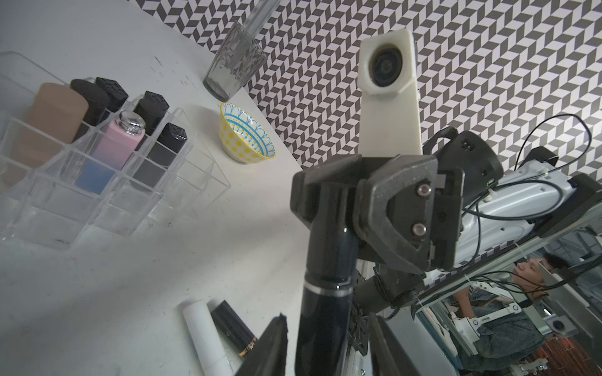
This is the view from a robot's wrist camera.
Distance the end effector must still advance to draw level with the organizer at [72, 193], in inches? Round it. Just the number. 3
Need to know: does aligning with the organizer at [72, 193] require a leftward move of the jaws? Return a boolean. True
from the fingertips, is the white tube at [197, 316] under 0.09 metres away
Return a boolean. False
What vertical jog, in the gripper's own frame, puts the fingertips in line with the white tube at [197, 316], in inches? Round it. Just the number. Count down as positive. 3
